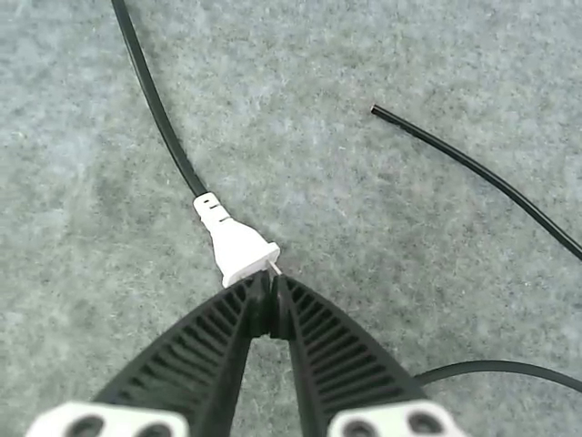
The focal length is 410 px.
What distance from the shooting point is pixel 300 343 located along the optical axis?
3.91 inches

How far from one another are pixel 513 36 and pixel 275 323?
20.1 centimetres

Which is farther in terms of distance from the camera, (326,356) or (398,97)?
(398,97)

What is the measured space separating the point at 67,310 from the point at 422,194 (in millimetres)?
155

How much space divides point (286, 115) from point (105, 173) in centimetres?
8.2

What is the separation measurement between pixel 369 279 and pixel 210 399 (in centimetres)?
10.7

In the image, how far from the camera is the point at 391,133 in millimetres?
194

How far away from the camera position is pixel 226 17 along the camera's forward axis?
0.198 meters

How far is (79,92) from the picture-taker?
0.179m

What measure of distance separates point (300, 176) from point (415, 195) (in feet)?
0.174

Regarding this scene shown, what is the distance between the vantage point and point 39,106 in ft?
0.575

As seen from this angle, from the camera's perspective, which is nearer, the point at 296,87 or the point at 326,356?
the point at 326,356

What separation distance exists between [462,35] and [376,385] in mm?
196

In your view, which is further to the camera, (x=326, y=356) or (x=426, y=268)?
(x=426, y=268)

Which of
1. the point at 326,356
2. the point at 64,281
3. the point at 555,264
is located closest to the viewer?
the point at 326,356

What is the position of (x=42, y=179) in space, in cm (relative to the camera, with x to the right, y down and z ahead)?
(-9.9, -1.4, 16.8)

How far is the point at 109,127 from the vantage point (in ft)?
0.580

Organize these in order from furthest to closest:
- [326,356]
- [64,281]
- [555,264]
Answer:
[555,264]
[64,281]
[326,356]

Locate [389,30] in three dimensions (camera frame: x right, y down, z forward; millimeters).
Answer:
(52, -93, 209)

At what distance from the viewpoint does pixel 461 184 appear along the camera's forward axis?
192mm

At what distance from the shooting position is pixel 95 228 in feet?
0.542

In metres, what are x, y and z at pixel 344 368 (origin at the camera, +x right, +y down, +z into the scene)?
(0.012, 0.034, 0.091)

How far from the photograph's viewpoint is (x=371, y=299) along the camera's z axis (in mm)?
173
